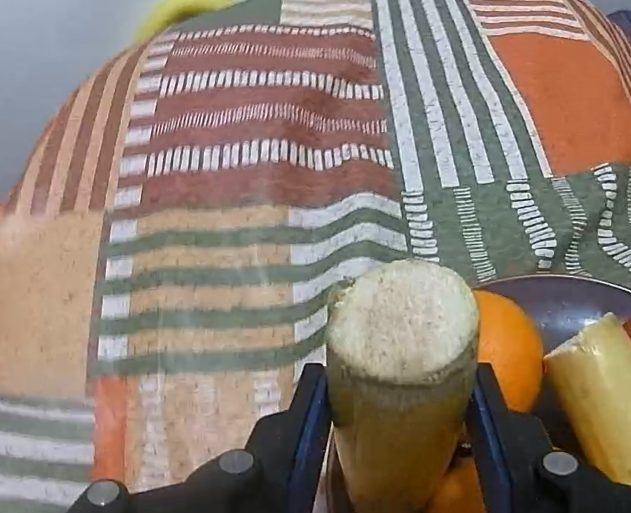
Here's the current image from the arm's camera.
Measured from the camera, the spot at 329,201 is 28.1 centimeters away.
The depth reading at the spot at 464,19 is 38.1 centimeters.
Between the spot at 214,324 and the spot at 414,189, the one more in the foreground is the spot at 214,324.
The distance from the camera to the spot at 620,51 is 37.4 centimeters.
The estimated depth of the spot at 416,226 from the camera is 27.2 centimeters.
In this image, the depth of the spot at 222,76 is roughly 31.7 centimeters.
